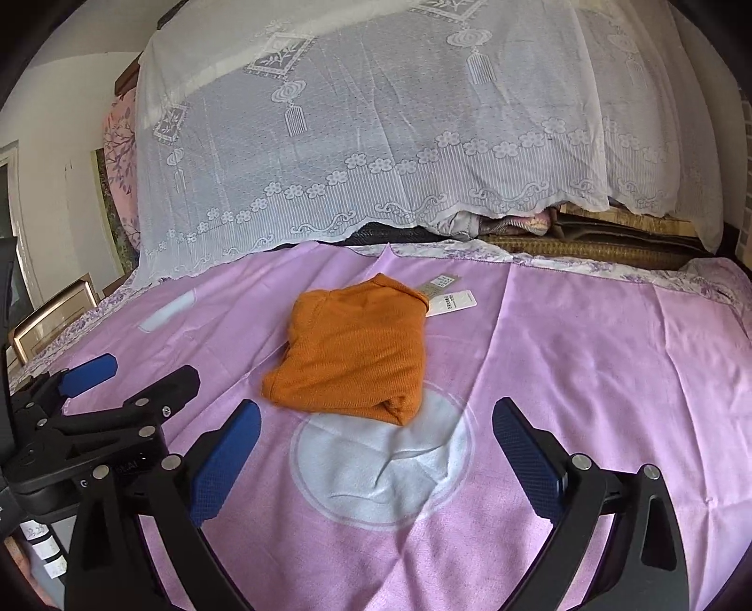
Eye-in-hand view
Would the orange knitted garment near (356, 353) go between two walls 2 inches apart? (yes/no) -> no
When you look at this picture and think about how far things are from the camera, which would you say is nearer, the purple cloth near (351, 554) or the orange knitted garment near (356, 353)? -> purple cloth
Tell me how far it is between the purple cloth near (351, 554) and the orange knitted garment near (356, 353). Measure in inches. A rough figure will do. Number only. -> 7
